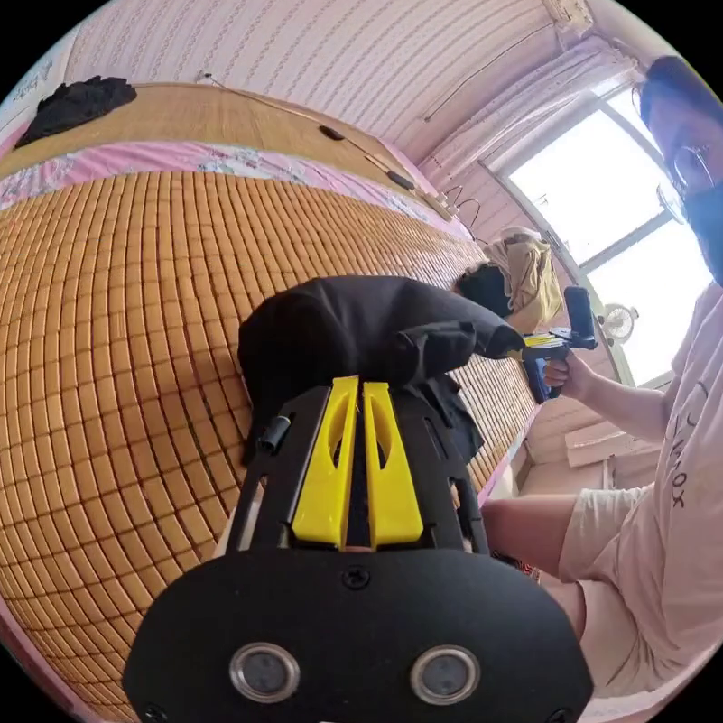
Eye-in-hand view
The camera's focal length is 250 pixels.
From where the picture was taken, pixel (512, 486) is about 59.3 in away.
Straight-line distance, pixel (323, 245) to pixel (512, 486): 75.2 in.
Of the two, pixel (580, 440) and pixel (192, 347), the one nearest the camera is pixel (192, 347).
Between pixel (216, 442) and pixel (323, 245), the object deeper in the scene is pixel (323, 245).
